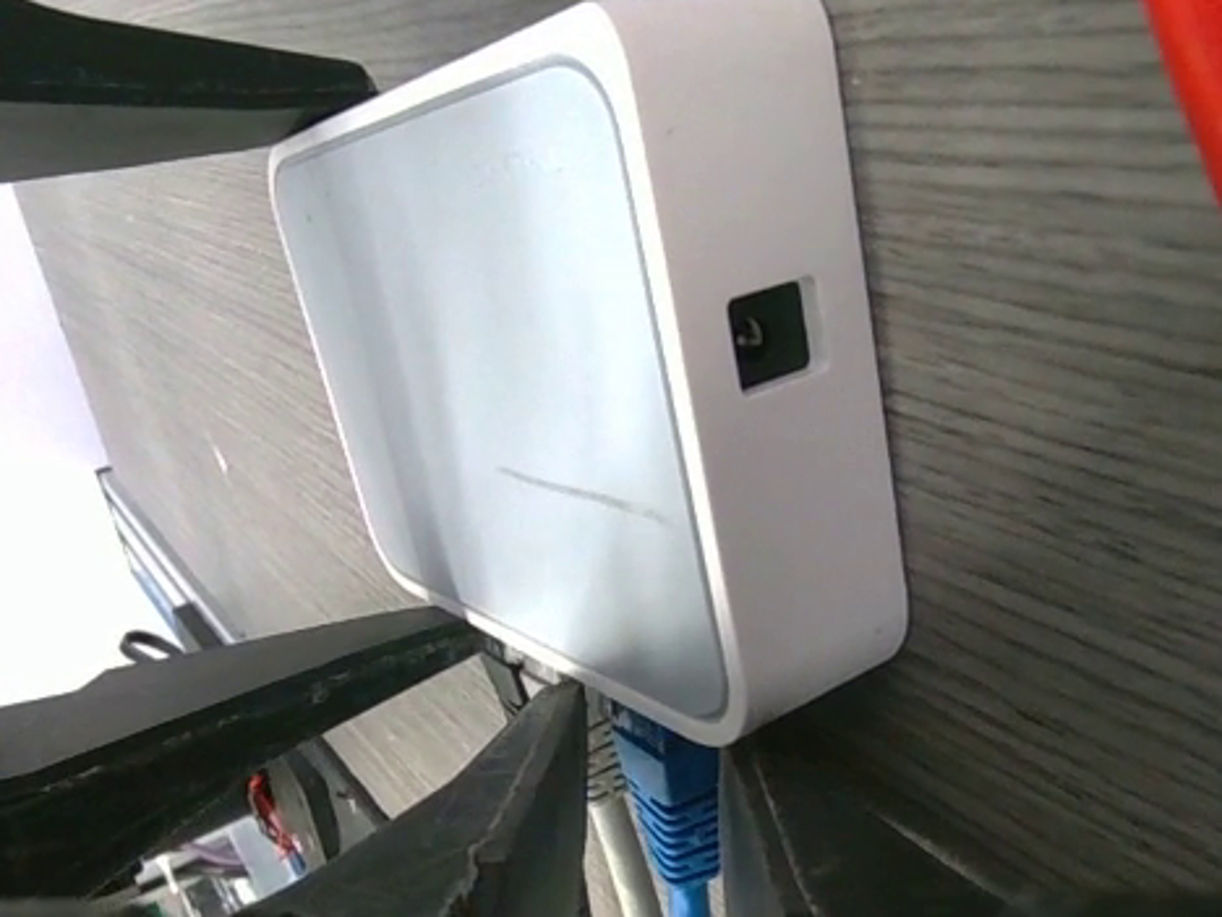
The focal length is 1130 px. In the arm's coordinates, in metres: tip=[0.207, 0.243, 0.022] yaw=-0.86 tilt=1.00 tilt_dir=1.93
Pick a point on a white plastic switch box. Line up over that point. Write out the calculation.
White plastic switch box: at (570, 218)
Spot straight below the gripper: (641, 714)
Error right in the image ≈ 0.008 m (as if seen from straight overhead; perspective puts the point's pixel left of the landing spot)
Error up in the image ≈ 0.069 m
Image right, in the arm's axes = (cos(yaw), sin(yaw)) = (cos(-0.86), sin(-0.86)) = (0.652, -0.758)
Image up, in the arm's axes = (-sin(yaw), cos(yaw)) = (0.758, 0.652)
Move = error right * image right + error up * image up = 0.008 * (0.652, -0.758) + 0.069 * (0.758, 0.652) = (0.058, 0.039) m
Target = tip + move = (0.207, 0.243) + (0.058, 0.039) = (0.265, 0.282) m
Length of the move = sqrt(0.058^2 + 0.039^2) = 0.070 m
Lined up before the move (within 0.02 m)? 0.070 >= 0.02, so no
